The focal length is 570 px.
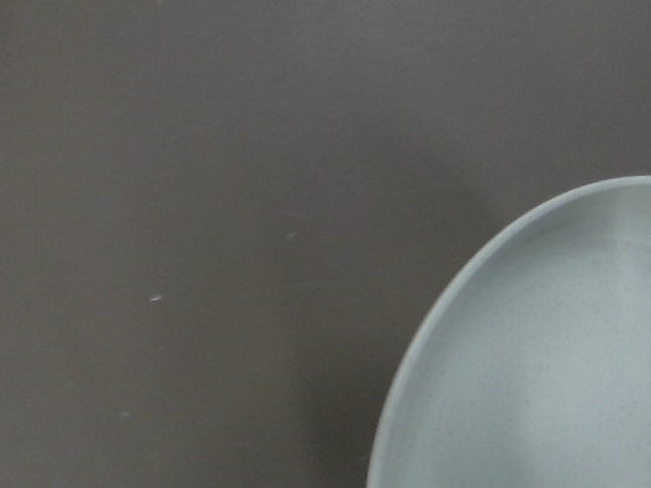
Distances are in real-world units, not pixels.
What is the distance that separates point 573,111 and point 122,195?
22.1 centimetres

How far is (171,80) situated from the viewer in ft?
0.68

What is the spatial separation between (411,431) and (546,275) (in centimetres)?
7.1

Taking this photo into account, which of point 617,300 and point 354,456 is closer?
point 617,300

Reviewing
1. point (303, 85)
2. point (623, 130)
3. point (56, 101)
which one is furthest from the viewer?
point (623, 130)

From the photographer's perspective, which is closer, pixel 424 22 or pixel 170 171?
pixel 170 171

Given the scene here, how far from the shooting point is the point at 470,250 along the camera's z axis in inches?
10.26

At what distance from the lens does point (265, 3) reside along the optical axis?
22.3 cm

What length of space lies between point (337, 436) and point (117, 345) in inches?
3.66

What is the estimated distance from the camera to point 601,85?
0.30m

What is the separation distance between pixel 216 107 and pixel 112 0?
0.05 meters

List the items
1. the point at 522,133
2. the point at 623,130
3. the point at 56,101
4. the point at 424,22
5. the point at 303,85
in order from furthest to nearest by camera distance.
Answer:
the point at 623,130 > the point at 522,133 > the point at 424,22 > the point at 303,85 > the point at 56,101

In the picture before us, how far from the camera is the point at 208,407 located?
0.21m

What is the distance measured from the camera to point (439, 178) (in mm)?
254

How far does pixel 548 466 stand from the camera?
7.84 inches

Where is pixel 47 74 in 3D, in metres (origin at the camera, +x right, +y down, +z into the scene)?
(-0.094, -0.057, 0.192)

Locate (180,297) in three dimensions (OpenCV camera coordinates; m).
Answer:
(-0.052, 0.019, 0.208)

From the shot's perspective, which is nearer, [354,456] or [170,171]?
[170,171]

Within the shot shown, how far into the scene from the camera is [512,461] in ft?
0.64

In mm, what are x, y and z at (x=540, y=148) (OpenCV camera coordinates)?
(105, -47, 278)

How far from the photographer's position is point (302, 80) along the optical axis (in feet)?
0.75

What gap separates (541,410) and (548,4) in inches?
7.85

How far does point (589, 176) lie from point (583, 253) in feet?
0.35
